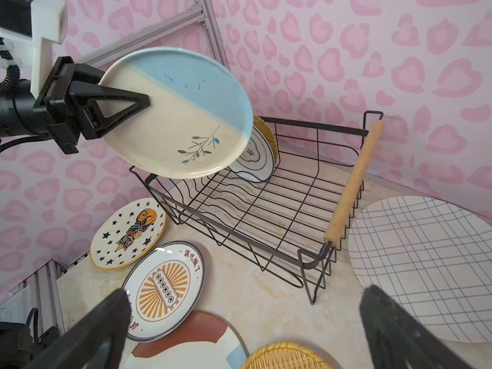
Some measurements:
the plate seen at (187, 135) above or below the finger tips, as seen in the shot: above
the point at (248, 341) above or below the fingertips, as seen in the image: below
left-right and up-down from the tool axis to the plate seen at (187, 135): left: 7.6 centimetres, then down: 2.8 centimetres
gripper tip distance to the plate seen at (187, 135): 27.3 centimetres
